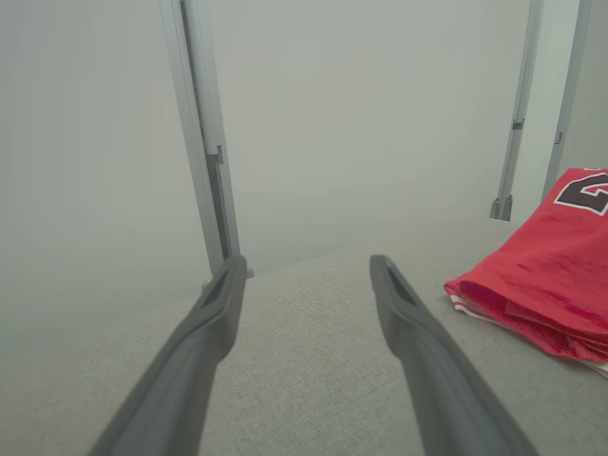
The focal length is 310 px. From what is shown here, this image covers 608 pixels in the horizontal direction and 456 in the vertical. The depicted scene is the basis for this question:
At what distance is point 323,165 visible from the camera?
28.06 inches

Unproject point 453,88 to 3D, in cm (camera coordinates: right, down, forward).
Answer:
(39.7, -37.2, 82.7)

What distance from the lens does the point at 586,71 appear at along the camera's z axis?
0.834 m

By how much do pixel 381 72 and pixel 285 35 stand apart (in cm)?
24.1

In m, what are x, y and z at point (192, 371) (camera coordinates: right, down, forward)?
(-0.023, 0.029, 0.062)

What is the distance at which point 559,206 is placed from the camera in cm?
28.6

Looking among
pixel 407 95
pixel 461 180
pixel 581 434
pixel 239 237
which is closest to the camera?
pixel 581 434

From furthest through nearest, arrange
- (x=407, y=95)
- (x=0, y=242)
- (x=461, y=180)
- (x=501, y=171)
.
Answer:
(x=501, y=171)
(x=461, y=180)
(x=407, y=95)
(x=0, y=242)

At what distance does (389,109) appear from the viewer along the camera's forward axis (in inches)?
29.59

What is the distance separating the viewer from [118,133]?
1.663 feet

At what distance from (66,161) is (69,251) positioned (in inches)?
5.70

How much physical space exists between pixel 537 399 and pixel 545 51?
111.4 centimetres

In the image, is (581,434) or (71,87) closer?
(581,434)

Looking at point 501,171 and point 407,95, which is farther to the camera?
point 501,171

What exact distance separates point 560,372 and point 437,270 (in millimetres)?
164

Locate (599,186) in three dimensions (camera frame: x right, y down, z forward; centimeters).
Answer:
(27.6, -3.9, 27.5)

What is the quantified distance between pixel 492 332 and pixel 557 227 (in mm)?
118

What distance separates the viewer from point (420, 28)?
729mm

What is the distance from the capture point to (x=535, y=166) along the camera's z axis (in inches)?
39.17

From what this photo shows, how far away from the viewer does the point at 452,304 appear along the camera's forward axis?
0.292 m

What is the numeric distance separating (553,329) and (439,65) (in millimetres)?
759

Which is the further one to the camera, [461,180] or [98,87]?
[461,180]

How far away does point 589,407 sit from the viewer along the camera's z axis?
0.598 feet
